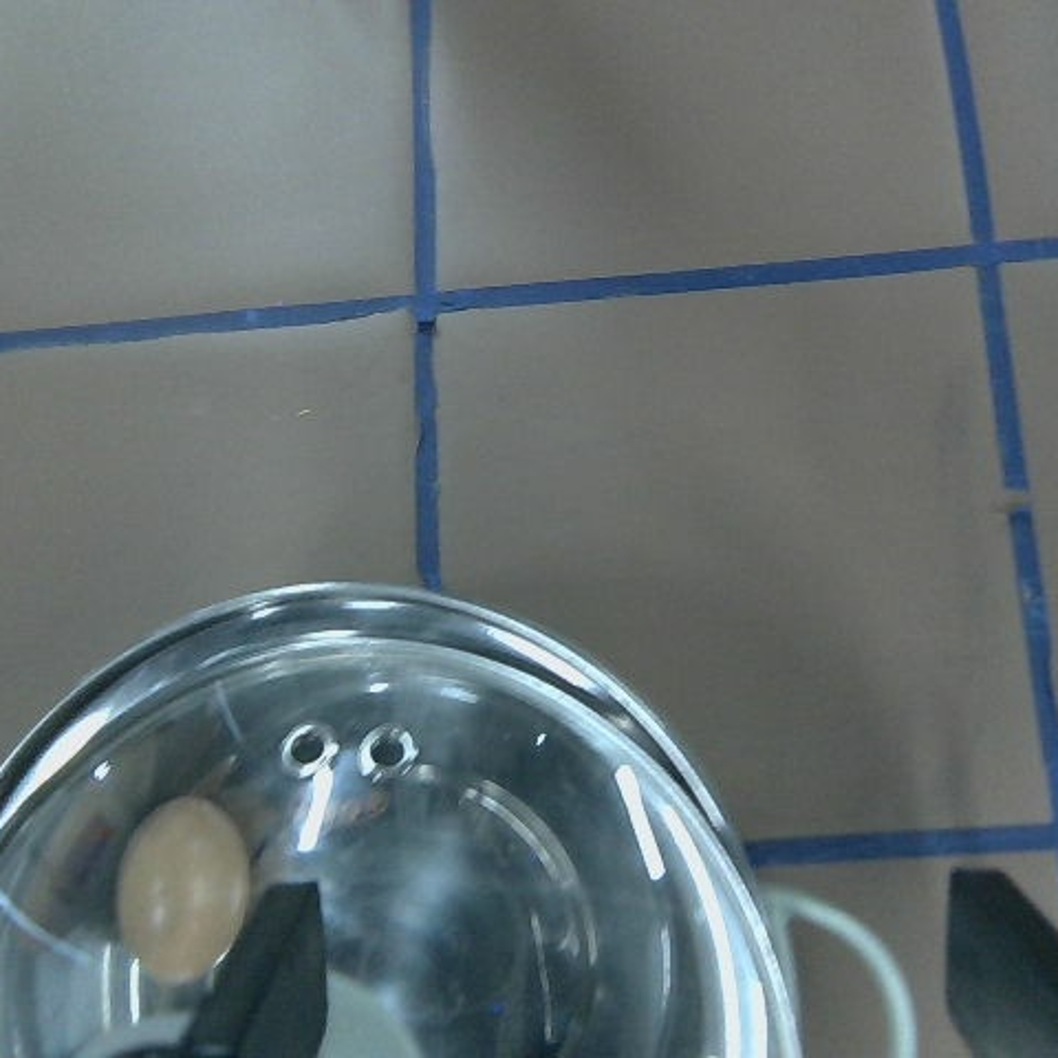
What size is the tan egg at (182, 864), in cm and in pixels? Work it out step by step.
Actual size ≈ 6.3 cm
Edge pixels: (182, 796), (182, 979)
Size in pixels = 979 − 796 = 183 px
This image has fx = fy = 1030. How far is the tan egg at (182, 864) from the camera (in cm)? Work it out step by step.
Distance = focal length × actual size / size in pixels = 1030 × 6.3 / 183 = 35.5 cm
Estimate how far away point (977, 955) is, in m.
0.134
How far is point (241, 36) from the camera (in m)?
0.490
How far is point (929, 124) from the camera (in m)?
0.451
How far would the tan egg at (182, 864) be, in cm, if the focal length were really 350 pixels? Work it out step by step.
Distance = focal length × actual size / size in pixels = 350 × 6.3 / 183 = 12.0 cm
